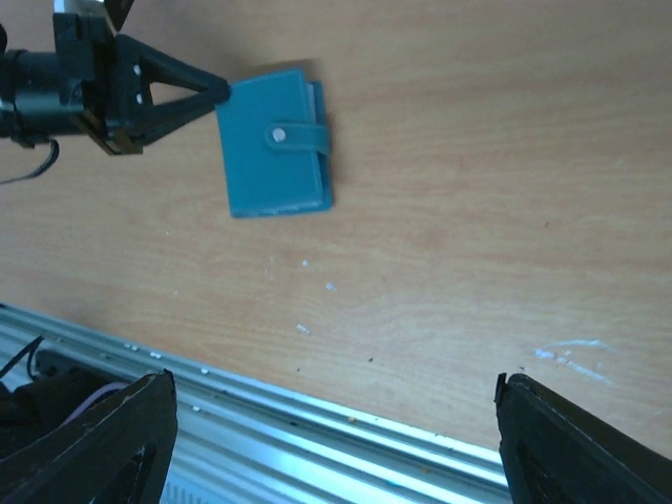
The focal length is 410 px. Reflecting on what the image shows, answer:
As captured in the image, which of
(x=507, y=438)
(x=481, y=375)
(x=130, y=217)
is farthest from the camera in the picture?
(x=130, y=217)

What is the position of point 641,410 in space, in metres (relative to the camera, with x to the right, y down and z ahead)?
(0.180, 0.094, 0.239)

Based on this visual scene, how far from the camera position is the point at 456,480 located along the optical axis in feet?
0.98

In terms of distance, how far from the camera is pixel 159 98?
40.1 centimetres

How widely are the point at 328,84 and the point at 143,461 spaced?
29.8cm

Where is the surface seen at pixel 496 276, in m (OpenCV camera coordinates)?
(0.108, 0.018, 0.273)

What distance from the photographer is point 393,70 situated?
29.8cm

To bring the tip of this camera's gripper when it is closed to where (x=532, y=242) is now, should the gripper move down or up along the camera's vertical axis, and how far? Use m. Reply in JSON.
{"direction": "up", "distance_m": 0.038}

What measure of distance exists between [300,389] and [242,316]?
0.277ft

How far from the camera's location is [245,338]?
1.241 ft

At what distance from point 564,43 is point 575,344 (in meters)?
0.18

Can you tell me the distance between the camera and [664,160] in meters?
0.23

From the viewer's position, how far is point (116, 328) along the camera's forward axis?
0.47 m

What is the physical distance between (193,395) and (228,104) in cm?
28.3

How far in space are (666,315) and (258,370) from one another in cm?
30.1

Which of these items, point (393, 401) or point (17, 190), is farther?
point (17, 190)

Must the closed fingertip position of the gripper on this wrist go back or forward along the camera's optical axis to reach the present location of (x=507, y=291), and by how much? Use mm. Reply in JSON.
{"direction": "forward", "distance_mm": 175}

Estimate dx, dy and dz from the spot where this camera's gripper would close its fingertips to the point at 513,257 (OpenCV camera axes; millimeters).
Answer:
(117, -28, 172)

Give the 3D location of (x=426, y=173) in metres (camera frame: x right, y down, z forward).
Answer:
(0.066, -0.053, 0.291)

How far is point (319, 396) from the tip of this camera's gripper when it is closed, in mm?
264

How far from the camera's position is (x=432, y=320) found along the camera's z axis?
295 millimetres

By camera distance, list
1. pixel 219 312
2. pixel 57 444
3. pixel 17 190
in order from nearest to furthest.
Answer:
pixel 57 444 < pixel 219 312 < pixel 17 190

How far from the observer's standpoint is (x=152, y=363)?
444mm

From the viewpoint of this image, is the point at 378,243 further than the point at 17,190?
No

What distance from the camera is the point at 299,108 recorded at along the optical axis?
0.30 metres

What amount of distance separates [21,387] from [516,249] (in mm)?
507

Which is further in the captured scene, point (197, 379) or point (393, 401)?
point (197, 379)
